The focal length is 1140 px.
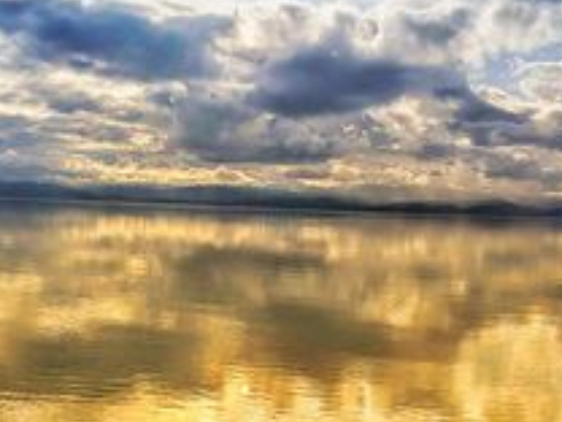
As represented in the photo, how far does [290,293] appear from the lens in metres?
58.4

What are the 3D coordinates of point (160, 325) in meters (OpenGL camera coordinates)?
(-4.48, -4.25, -41.98)

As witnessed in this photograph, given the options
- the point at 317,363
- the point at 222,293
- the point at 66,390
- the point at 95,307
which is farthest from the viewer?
the point at 222,293

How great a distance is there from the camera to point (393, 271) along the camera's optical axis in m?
79.8

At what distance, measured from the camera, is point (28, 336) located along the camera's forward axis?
37.2 meters

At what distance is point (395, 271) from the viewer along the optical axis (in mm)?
79970

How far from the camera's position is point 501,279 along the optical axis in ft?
246

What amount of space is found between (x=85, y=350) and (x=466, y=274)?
49.2m

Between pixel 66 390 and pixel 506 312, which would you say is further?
pixel 506 312

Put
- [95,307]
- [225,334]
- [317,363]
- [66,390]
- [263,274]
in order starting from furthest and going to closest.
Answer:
[263,274] → [95,307] → [225,334] → [317,363] → [66,390]

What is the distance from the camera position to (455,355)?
37.2 m

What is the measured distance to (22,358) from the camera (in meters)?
32.6

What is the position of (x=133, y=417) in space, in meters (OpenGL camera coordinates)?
(-3.29, -4.59, -25.15)

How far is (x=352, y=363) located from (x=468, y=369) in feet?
11.2

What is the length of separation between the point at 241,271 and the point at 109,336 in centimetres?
3515

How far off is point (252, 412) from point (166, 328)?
50.2 feet

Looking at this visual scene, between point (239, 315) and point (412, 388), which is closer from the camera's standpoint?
point (412, 388)

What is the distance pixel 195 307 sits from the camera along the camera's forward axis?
49.5 meters

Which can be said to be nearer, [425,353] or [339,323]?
[425,353]

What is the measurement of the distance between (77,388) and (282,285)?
117ft

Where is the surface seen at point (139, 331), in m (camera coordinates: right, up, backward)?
(-5.04, -4.25, -40.05)

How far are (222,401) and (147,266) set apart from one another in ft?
160

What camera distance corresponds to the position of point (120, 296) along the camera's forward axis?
2094 inches
